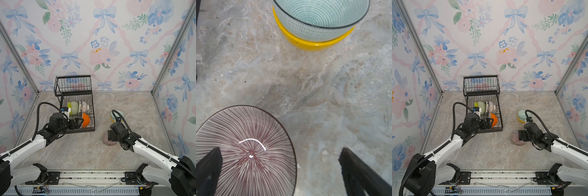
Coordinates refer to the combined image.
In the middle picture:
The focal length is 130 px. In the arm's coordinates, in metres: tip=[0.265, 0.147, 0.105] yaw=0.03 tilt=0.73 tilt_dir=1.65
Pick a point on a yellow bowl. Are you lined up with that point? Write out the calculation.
Yellow bowl: pixel (313, 44)
Where the gripper would land if lowered straight down: (286, 137)
Error right in the image ≈ 0.034 m
Error up in the image ≈ 0.105 m
Image right, in the arm's axes = (cos(yaw), sin(yaw)) = (cos(0.03), sin(0.03)) = (1.000, 0.030)
Image up, in the arm's axes = (-sin(yaw), cos(yaw)) = (-0.030, 1.000)
Move = error right × image right + error up × image up = 0.034 × (1.000, 0.030) + 0.105 × (-0.030, 1.000) = (0.031, 0.106) m
New position = tip + move = (0.265, 0.147) + (0.031, 0.106) = (0.296, 0.253) m
Distance to move = √(0.031² + 0.106²) = 0.110 m
Lined up (within 0.02 m)? 0.110 ≥ 0.02, so no
